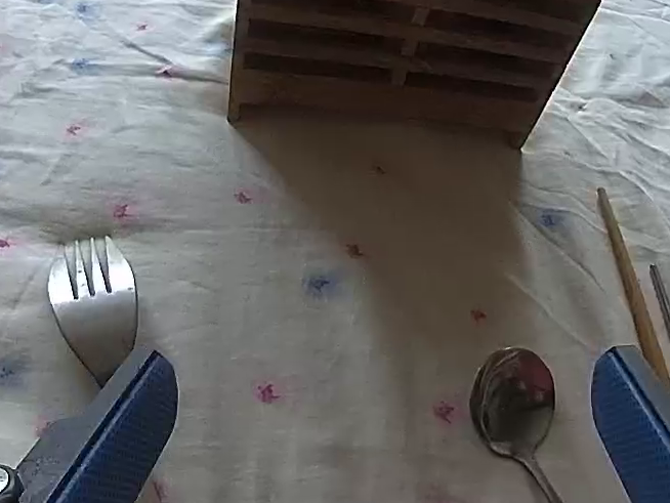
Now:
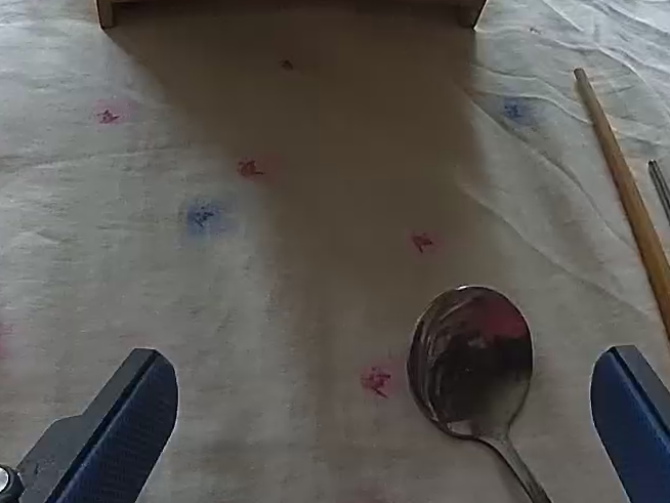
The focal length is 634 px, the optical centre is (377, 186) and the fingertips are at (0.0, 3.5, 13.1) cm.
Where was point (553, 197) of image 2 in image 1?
[575, 288]
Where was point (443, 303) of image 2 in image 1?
[495, 358]
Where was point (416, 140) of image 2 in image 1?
[474, 238]
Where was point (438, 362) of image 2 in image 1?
[491, 398]
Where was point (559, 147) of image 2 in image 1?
[582, 250]
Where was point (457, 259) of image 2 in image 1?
[503, 329]
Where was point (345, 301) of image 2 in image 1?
[424, 353]
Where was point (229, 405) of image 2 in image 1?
[340, 419]
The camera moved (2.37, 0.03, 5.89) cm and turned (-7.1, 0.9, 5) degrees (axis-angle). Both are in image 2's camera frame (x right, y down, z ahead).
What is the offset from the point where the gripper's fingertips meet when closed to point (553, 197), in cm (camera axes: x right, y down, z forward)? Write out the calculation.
Same point in image 1: (575, 288)
Lens distortion: too large to triangulate
Estimated depth ≈ 18.8 cm
Right of the camera ≈ 5.4 cm
Down from the camera ≈ 0.3 cm
From the fingertips = (right, down, depth) - fingertips = (5.4, 0.3, 18.8) - (0.0, 3.5, 13.1) = (5.4, -3.2, 5.7) cm
Is that point where the fingertips would close? no
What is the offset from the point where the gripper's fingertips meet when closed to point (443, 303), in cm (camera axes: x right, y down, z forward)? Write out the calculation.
Same point in image 1: (495, 358)
Lens distortion: too large to triangulate
Estimated depth ≈ 14.4 cm
Right of the camera = (x - centre x) * depth / focal length = (443 - 377) * 14.4 / 634 = 1.5 cm
Down from the camera = (y - centre y) * depth / focal length = (303 - 186) * 14.4 / 634 = 2.7 cm
From the fingertips = (right, down, depth) - fingertips = (1.5, 2.7, 14.4) - (0.0, 3.5, 13.1) = (1.5, -0.8, 1.3) cm
Is that point where the fingertips would close? maybe
